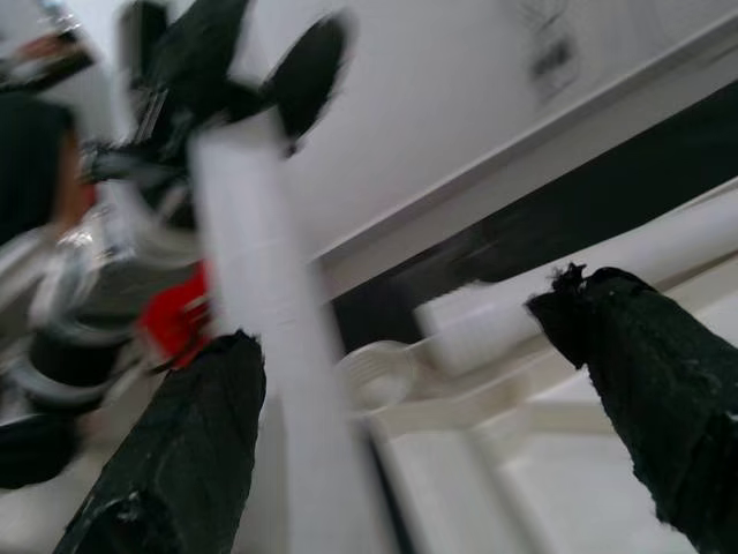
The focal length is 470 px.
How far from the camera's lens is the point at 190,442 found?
6.9 centimetres

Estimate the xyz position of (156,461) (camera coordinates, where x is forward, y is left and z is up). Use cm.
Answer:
(6.3, 2.9, -2.6)

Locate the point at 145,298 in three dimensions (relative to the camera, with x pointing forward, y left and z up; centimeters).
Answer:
(26.9, 12.8, -1.6)

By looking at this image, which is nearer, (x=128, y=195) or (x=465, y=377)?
(x=128, y=195)

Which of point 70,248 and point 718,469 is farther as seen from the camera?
point 70,248

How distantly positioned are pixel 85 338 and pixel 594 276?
0.28m

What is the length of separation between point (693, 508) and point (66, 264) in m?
0.28

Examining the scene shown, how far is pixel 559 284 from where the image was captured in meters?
0.11

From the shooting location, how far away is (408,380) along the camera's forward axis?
0.36 meters

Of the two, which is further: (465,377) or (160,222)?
(465,377)

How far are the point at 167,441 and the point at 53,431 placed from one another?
0.983 ft

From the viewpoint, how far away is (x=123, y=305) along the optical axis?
0.879 ft

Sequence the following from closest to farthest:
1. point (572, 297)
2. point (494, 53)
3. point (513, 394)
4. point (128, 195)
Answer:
1. point (572, 297)
2. point (128, 195)
3. point (513, 394)
4. point (494, 53)

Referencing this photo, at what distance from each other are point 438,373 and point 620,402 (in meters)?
0.29

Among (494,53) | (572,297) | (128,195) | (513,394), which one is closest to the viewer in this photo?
(572,297)

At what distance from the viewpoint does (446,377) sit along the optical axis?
0.36m

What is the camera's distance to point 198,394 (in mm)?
75

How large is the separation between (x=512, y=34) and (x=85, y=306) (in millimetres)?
818

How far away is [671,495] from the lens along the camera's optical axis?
0.225 ft

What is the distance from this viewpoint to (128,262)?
9.16 inches

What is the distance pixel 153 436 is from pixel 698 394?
7.7 cm

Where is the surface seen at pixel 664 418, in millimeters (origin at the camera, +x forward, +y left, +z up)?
(70, -45, -22)

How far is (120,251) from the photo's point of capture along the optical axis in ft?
0.75
